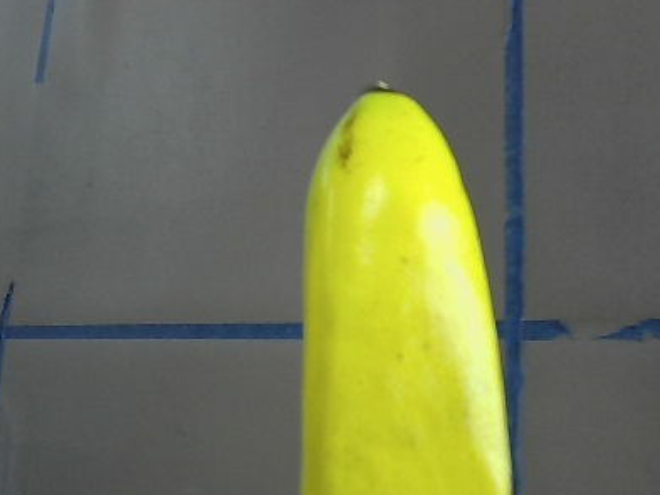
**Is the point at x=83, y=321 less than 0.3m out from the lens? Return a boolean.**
false

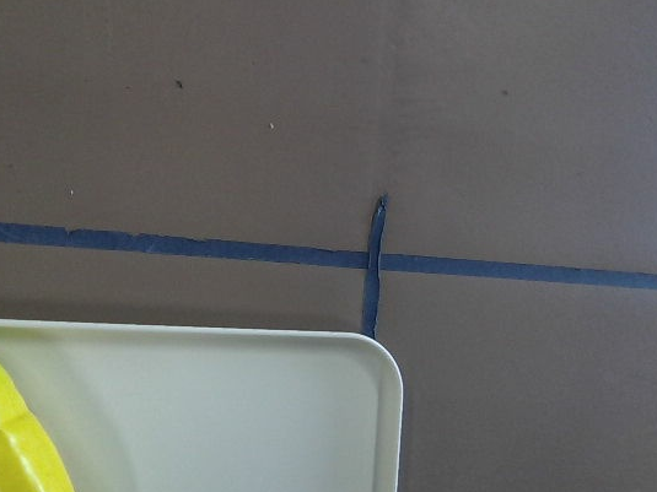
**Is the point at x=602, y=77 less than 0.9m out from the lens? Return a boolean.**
true

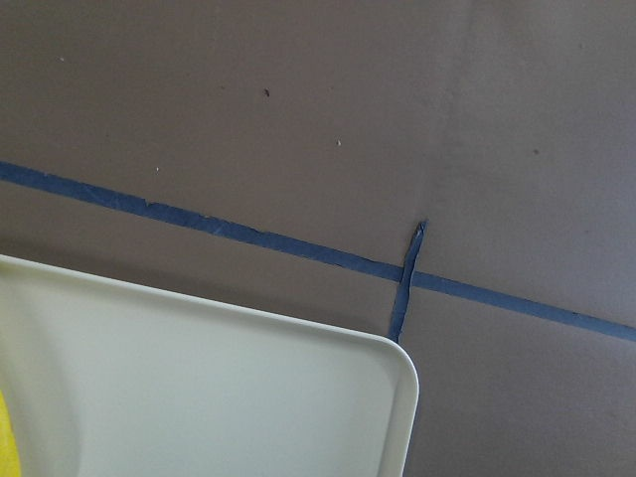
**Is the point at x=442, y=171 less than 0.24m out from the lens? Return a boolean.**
false

